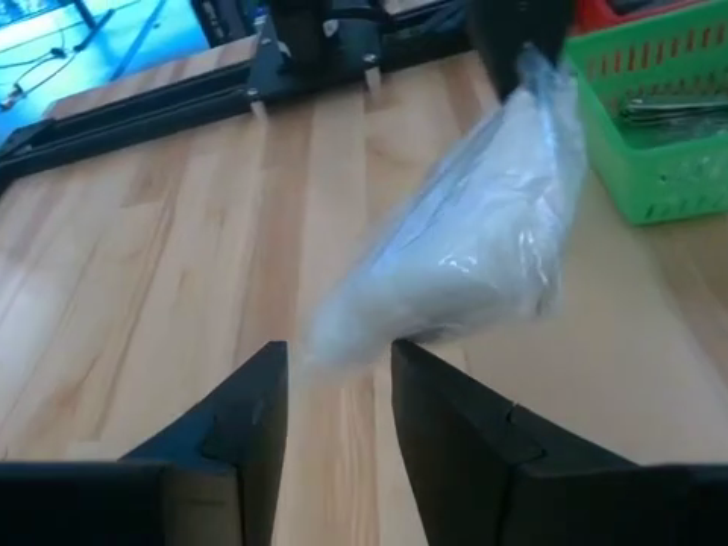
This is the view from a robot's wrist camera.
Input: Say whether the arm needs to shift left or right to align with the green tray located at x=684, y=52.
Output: right
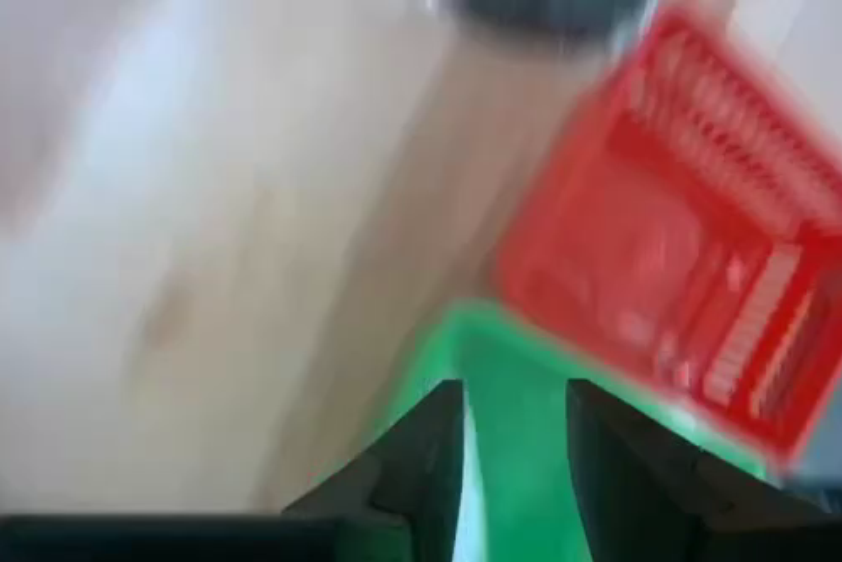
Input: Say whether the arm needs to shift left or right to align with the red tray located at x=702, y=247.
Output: right
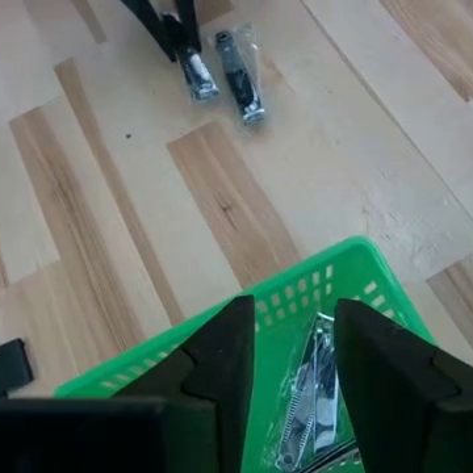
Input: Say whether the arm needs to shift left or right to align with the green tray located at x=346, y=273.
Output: right
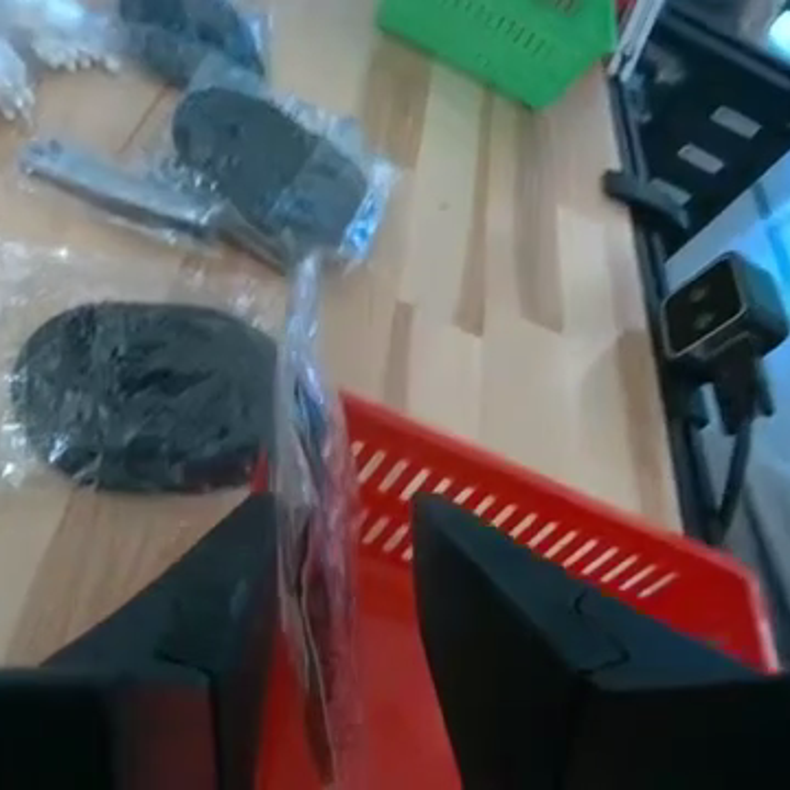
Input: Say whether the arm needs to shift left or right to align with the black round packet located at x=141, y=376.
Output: left
